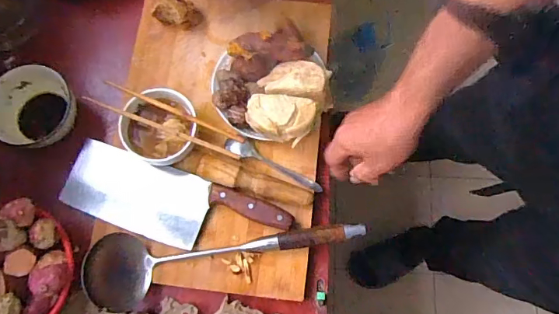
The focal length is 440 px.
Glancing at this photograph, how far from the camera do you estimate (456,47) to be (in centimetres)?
38.8

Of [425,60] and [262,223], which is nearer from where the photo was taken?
[425,60]

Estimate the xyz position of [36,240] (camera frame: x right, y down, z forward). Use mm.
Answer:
(-304, 105, 545)

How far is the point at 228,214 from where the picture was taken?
617 millimetres

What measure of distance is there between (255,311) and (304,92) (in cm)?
30.3

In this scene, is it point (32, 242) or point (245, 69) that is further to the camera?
point (245, 69)

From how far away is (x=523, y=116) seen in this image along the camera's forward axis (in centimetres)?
61.9

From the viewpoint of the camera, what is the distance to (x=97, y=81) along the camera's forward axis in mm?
716

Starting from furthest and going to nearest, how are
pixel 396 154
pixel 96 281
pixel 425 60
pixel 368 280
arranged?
1. pixel 368 280
2. pixel 96 281
3. pixel 396 154
4. pixel 425 60

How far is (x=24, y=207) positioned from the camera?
0.54 m

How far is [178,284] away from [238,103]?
263 millimetres

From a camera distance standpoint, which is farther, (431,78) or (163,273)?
(163,273)

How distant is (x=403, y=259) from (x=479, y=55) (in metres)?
1.04

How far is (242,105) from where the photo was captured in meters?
0.61

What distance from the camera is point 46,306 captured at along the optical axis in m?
0.54

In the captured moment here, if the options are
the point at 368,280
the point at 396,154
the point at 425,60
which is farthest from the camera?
the point at 368,280

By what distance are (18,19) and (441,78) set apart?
2.078ft

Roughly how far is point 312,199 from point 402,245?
0.81 metres

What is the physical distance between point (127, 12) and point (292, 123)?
38.8cm

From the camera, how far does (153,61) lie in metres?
0.68

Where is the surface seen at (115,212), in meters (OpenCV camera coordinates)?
(-0.233, 0.079, 0.617)

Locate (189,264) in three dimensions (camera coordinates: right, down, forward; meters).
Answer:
(-0.125, 0.149, 0.604)

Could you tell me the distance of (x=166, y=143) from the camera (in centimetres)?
61.2
